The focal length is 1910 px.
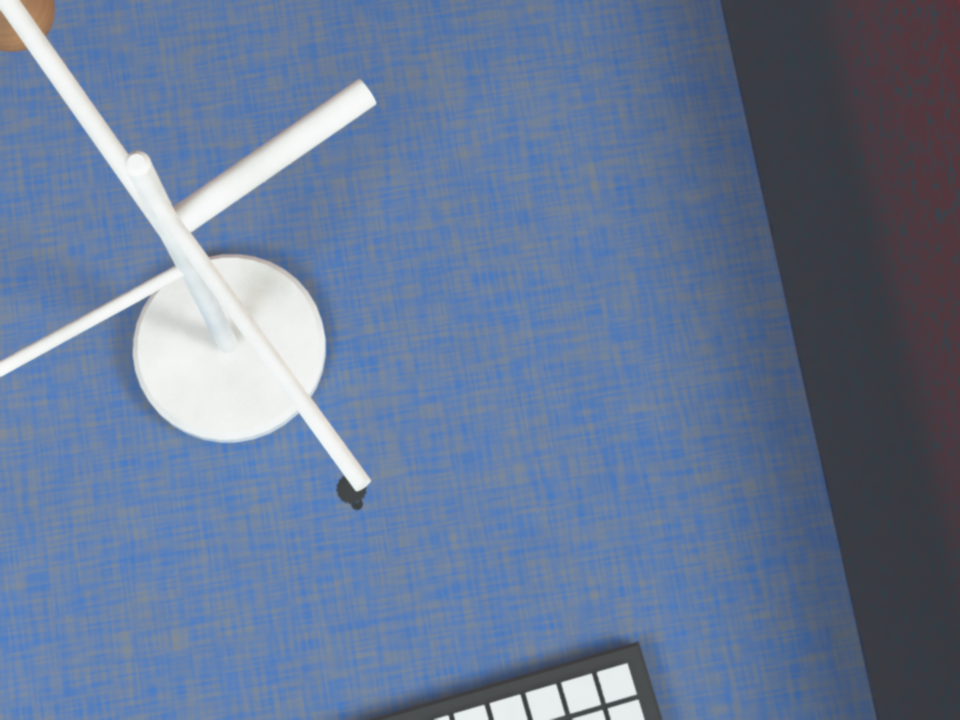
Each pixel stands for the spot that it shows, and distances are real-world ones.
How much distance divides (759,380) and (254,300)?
27.5 centimetres

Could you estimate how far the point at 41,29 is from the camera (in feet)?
2.861

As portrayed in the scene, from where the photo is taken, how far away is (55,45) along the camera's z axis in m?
1.075

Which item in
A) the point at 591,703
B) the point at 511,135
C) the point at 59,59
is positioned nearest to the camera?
the point at 59,59

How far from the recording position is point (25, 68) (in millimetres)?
1072

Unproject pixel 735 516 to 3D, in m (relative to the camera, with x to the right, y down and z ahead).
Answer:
(0.135, 0.083, 1.010)

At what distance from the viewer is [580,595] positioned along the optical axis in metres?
1.000

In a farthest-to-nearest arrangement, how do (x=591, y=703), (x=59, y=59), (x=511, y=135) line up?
(x=511, y=135), (x=591, y=703), (x=59, y=59)

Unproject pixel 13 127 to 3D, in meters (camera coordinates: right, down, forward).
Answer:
(-0.260, -0.130, 1.063)

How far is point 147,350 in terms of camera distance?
1.018m

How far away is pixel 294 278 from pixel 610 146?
19.1 cm

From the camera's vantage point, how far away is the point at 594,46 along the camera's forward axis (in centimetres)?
107.6

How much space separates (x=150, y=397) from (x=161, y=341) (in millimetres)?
31

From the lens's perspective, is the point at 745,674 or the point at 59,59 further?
the point at 745,674

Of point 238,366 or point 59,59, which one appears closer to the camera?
point 59,59

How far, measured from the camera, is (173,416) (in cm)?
100.9

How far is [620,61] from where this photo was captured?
3.522ft

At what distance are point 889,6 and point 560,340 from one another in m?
0.257

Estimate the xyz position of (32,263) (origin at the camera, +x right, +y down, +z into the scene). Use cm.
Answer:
(-24.5, -5.3, 104.4)

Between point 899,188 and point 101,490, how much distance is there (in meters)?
0.475

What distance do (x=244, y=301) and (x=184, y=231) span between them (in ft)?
0.813

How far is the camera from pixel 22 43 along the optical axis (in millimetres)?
871
